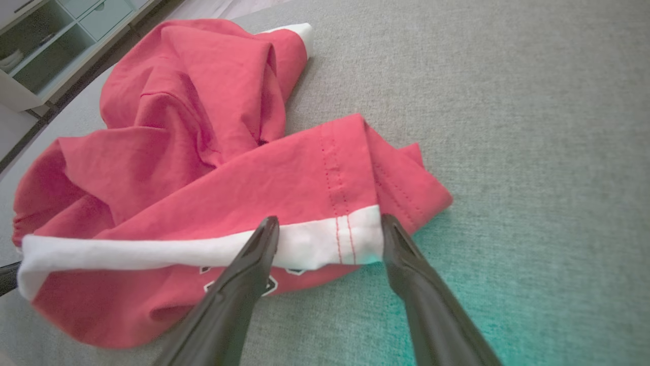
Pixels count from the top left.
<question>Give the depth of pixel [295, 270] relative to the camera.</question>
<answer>10.6 cm</answer>
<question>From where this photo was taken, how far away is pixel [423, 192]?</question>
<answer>10.1 cm</answer>
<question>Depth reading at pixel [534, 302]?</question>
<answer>9.0 cm</answer>
